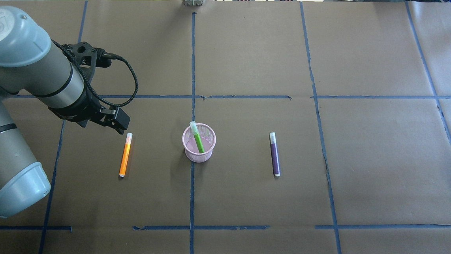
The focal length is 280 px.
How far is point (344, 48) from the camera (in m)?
0.97
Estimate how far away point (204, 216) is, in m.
0.77
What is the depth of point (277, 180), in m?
0.80
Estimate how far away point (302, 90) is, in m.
0.91
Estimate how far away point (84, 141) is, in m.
0.84
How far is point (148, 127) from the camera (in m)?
0.86
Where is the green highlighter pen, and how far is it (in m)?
(193, 125), 0.756 m
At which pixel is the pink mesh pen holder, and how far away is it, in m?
(207, 142), 0.832 m
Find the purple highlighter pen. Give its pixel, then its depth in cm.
(275, 157), 81.7 cm
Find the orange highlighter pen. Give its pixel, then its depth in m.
(128, 138), 0.841 m
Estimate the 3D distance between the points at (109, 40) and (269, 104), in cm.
59.5
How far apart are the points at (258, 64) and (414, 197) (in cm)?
60.7
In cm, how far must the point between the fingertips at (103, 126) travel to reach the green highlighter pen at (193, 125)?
24.0
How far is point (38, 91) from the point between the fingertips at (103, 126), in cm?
23.3
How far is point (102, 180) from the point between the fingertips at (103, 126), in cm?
23.8
